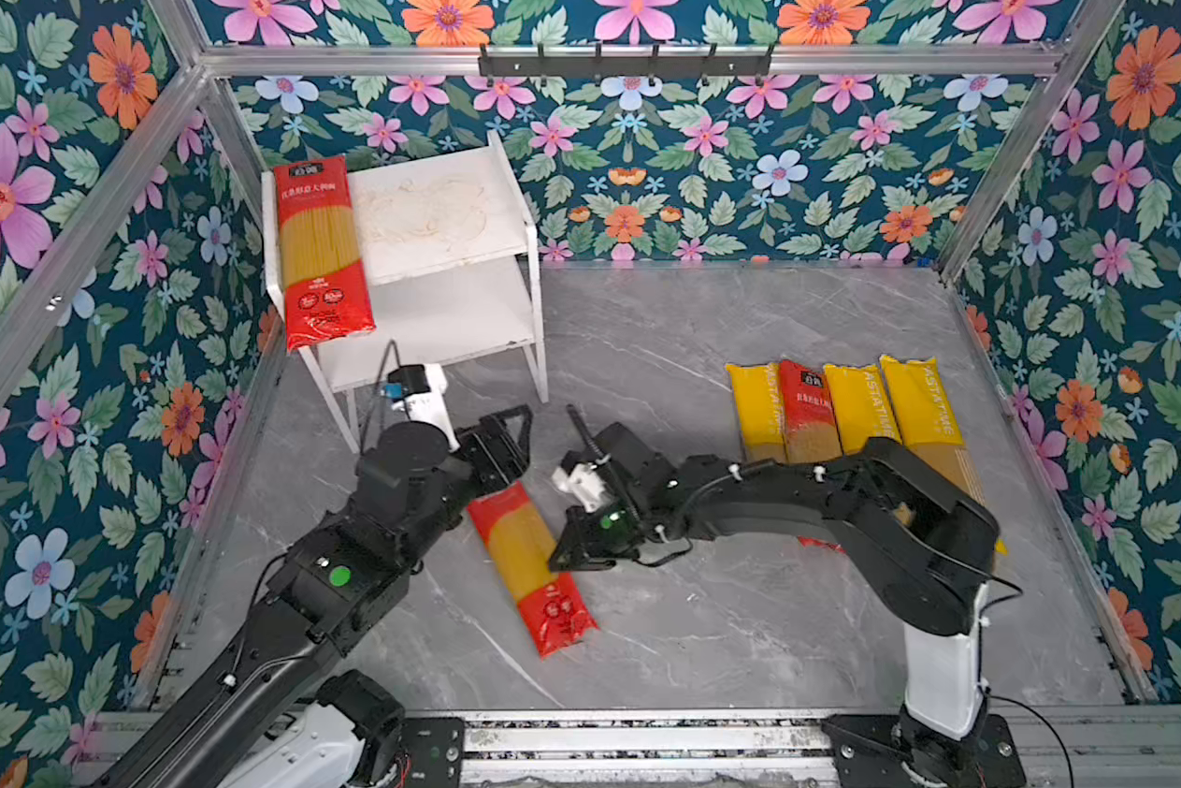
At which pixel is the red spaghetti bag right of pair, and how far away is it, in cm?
(324, 284), 72.1 cm
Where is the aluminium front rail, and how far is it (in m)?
(791, 753), 0.765 m
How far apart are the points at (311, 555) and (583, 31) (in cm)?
73.4
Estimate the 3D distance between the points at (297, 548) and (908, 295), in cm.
105.1
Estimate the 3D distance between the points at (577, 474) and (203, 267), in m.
0.639
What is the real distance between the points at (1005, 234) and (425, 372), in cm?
97.4
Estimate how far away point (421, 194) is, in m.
0.852
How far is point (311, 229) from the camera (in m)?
0.769
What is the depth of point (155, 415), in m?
0.906
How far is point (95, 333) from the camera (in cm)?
79.4
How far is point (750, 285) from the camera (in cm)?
120.9
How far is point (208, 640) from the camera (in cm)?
85.4
